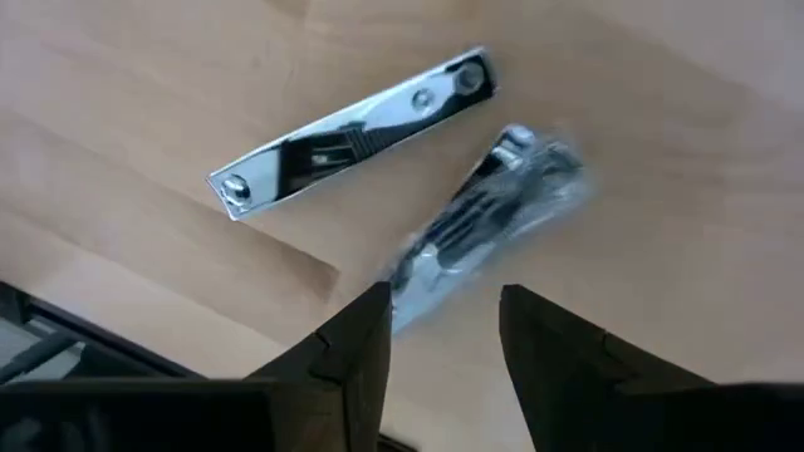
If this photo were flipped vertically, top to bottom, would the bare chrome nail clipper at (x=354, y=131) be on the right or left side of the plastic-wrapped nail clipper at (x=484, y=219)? left
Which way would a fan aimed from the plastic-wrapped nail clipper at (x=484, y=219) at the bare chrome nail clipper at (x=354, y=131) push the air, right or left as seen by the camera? left
